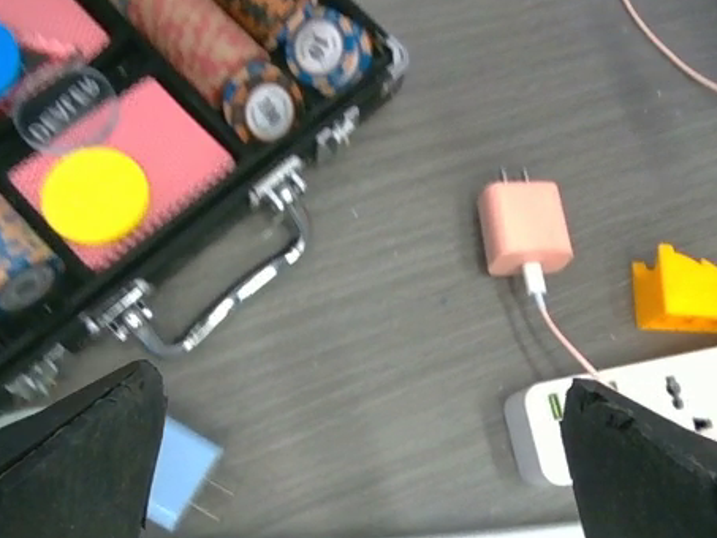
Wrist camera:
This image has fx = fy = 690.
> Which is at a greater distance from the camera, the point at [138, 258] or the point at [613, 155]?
The point at [613, 155] sits farther back.
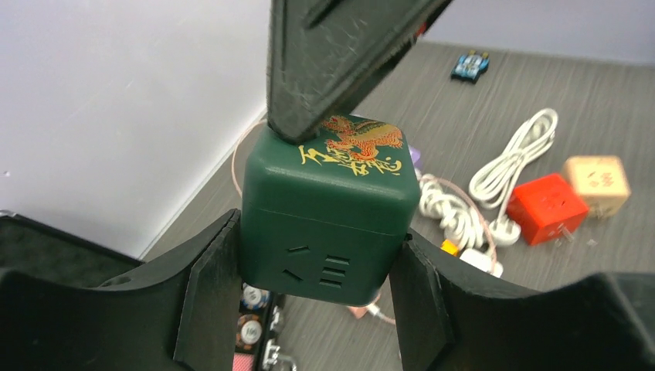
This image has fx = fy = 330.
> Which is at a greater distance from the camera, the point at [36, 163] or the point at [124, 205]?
The point at [124, 205] sits farther back.
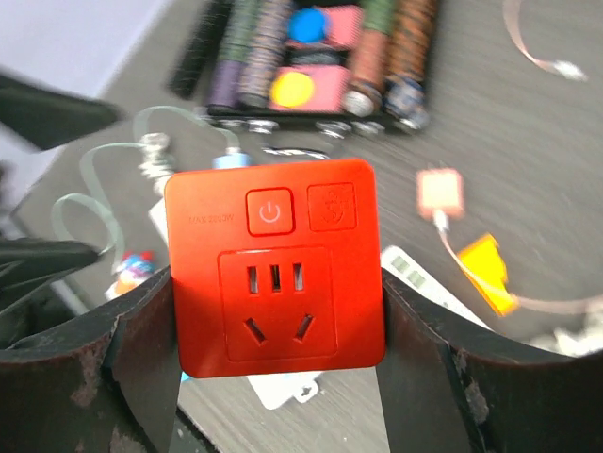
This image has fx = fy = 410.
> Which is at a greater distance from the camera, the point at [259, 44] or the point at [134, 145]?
The point at [134, 145] sits farther back.
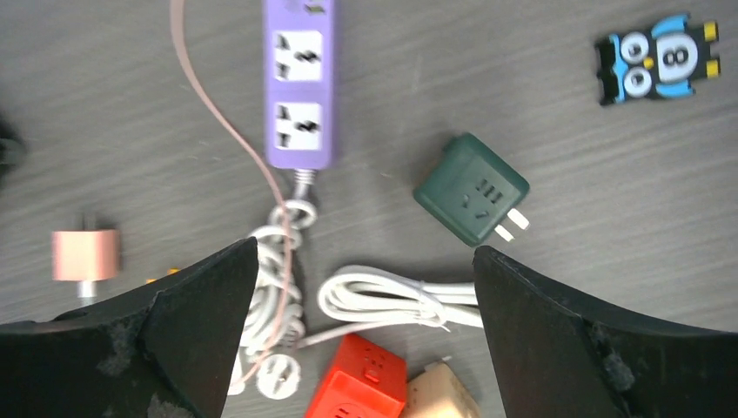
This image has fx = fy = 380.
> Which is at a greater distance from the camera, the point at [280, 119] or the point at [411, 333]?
The point at [411, 333] sits farther back.
